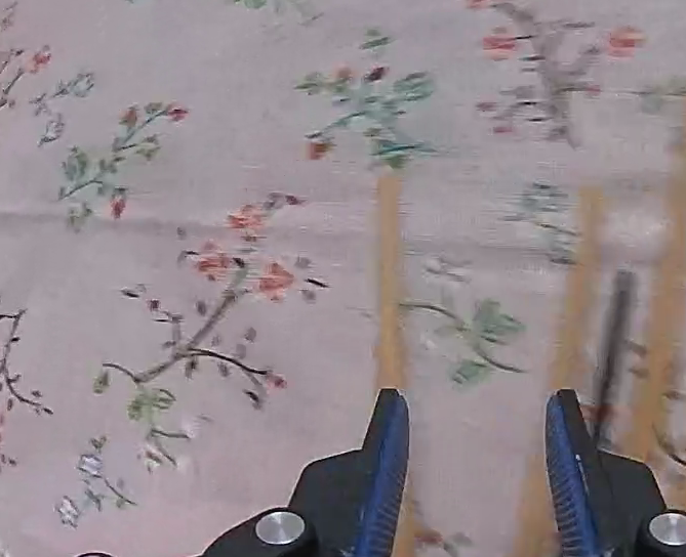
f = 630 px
Relative to the camera, the point at (505,413) sits at a depth of 15.0cm.
distance from the point at (672,292) to the point at (505,413) is roughly 5.3cm
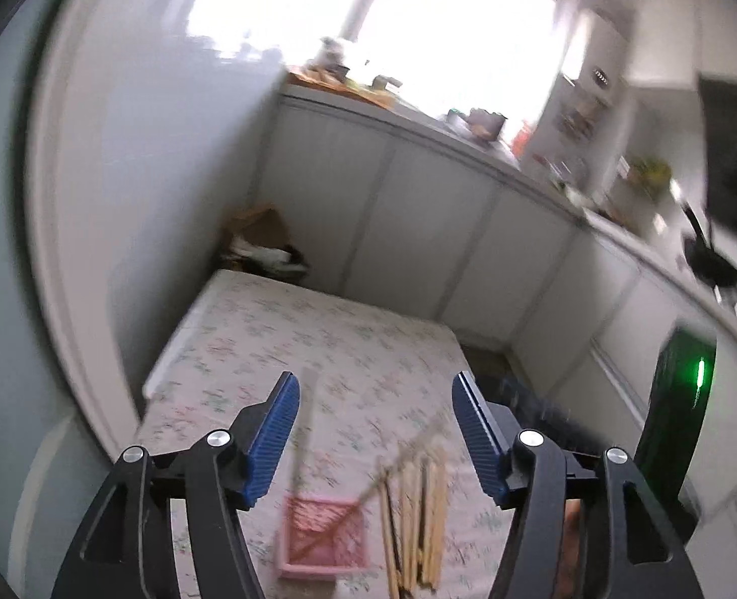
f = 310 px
Relative to the camera, the point at (414,103) sits at a depth of 134.3cm.
distance from the point at (482,145) to the point at (168,261) is roughly 134.2cm
